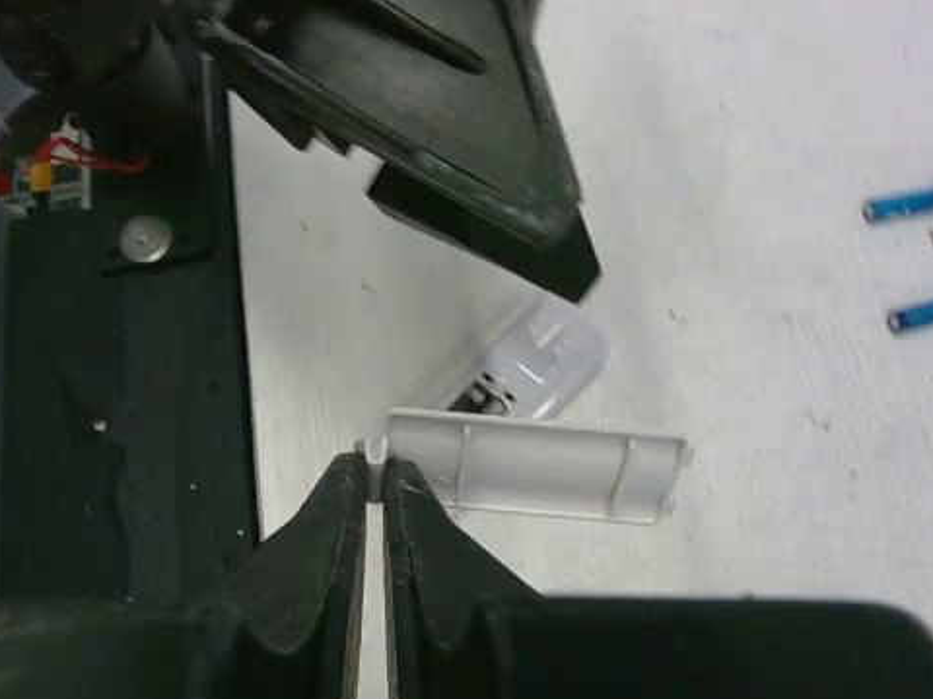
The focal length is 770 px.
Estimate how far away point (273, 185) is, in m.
0.431
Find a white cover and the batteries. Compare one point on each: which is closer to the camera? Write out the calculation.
White cover: at (549, 466), depth ≈ 14.2 cm
Batteries: at (912, 206), depth ≈ 37.0 cm
Comparison: 14.2 < 37.0
Closer to the camera: white cover
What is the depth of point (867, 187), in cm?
38.1
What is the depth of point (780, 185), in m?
0.388
